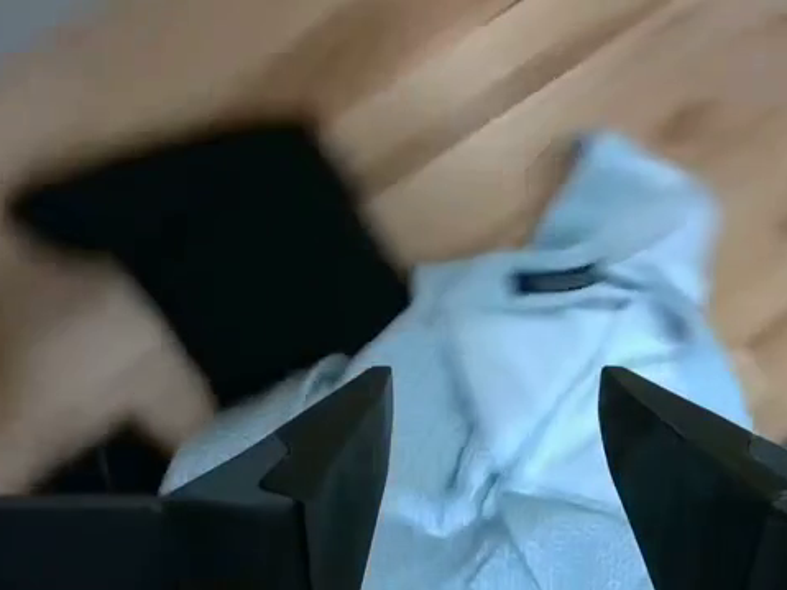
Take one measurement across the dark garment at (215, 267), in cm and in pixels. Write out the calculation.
Physical size ≈ 12.9 cm
Edges: (165, 147), (265, 386)
Size in pixels = sqrt((265 - 165)^2 + (386 - 147)^2) = 259 px
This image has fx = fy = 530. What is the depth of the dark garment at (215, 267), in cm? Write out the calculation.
Depth = focal length * physical size / size in pixels = 530 * 12.9 / 259 = 26.4 cm
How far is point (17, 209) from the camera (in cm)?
24.6
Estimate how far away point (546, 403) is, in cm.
26.9
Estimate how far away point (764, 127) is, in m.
0.35
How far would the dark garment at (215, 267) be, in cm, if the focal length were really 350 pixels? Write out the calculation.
Depth = focal length * physical size / size in pixels = 350 * 12.9 / 259 = 17.4 cm
